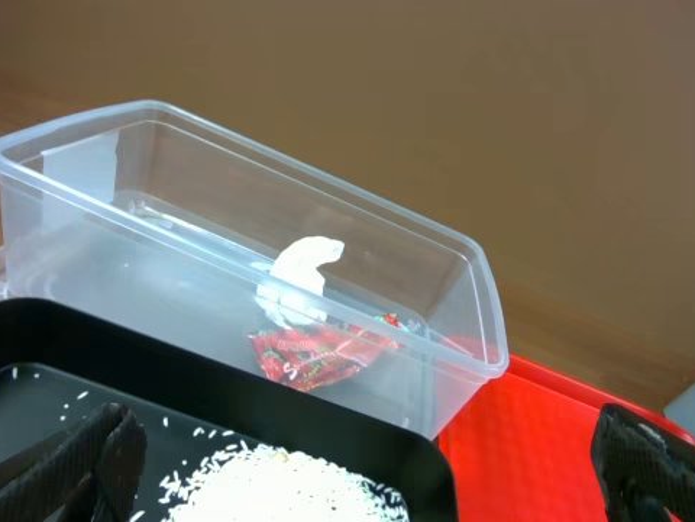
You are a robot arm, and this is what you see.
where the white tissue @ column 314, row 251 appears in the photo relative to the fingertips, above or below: above
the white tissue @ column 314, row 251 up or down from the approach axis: down
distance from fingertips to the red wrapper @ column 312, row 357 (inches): 7.3
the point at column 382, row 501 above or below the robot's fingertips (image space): below
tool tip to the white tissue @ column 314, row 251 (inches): 11.4
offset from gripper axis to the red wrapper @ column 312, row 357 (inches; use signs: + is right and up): -1.3, -3.9
